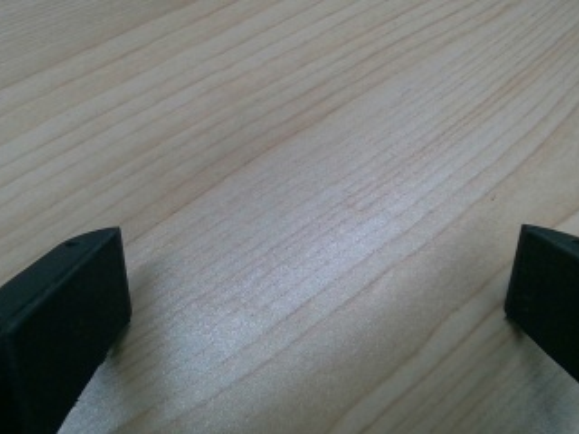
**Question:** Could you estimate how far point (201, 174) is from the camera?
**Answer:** roughly 0.149 metres

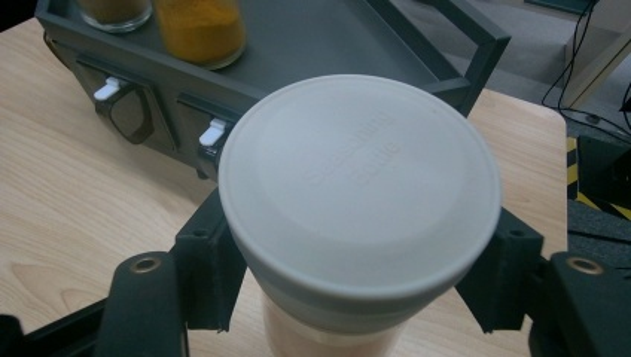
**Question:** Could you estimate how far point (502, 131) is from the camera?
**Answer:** roughly 0.398 metres

